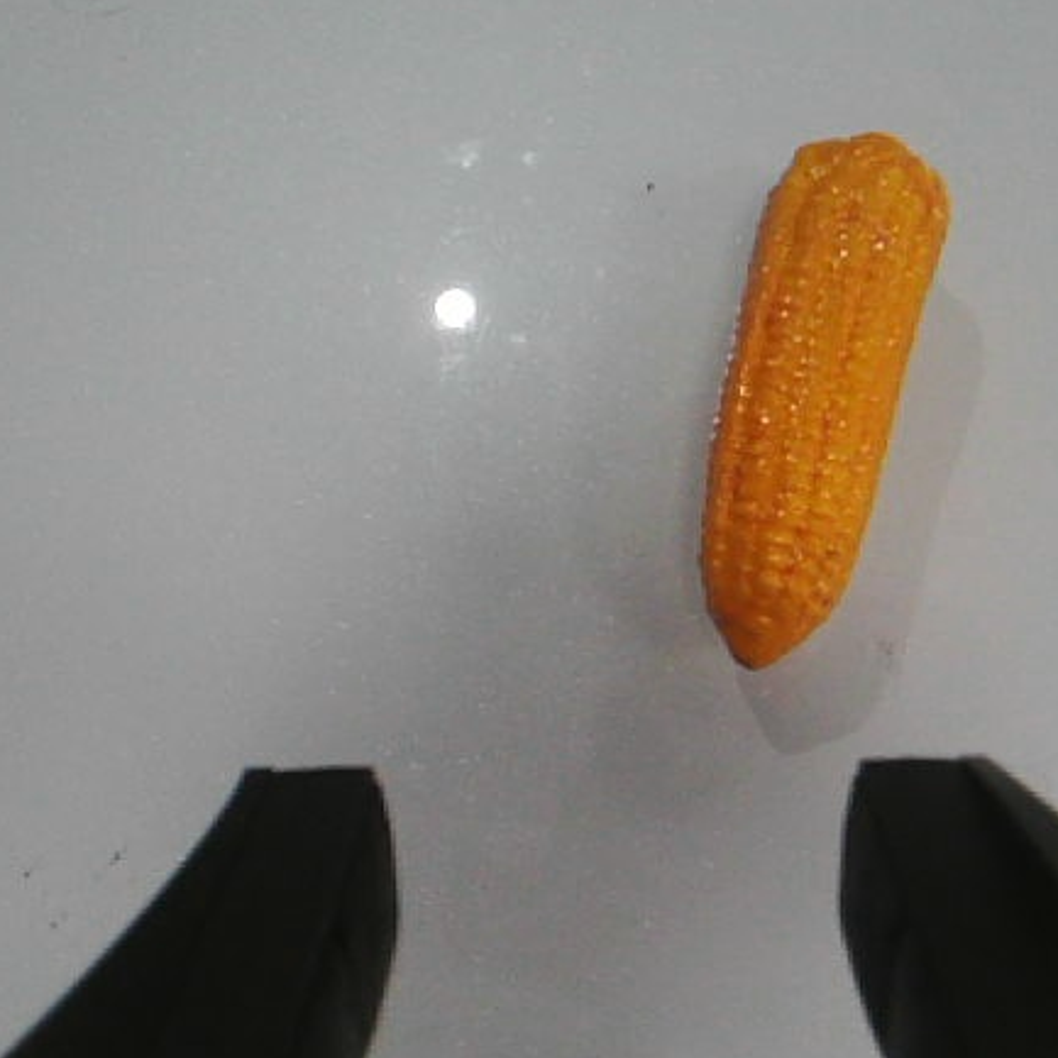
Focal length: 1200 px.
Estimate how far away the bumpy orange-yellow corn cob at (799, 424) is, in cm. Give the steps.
Real size: about 13.5 cm
Edges: (737, 660), (877, 136)
Size in pixels = sqrt((877 - 737)^2 + (660 - 136)^2) = 542 px
Distance from the camera = focal length * real size / size in pixels = 1200 * 13.5 / 542 = 29.9 cm
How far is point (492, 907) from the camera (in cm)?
29.0
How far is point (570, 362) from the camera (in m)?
0.337
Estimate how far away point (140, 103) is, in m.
0.383
